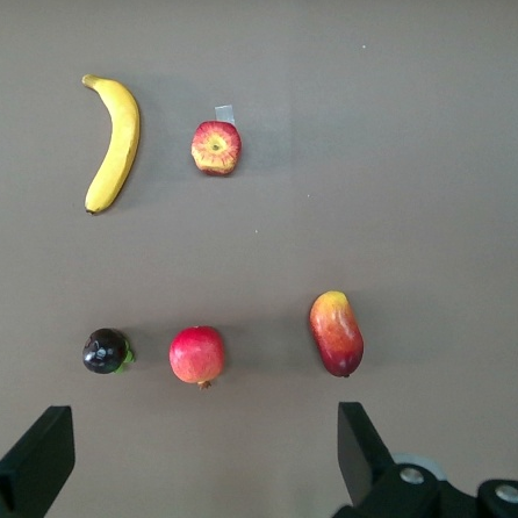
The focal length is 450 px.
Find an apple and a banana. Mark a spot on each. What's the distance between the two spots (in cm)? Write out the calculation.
Apple: pixel (216, 141), depth ≈ 57.8 cm
Banana: pixel (121, 105), depth ≈ 60.9 cm
Difference across the image ≈ 14.2 cm
Depth difference = 60.9 - 57.8 = 3.1 cm
Total distance = √(difference across the image² + depth difference²) = √(14.2² + 3.1²) = 14.5 cm
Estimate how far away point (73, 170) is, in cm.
64.4
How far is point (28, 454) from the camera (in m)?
0.124
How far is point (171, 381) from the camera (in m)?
0.674
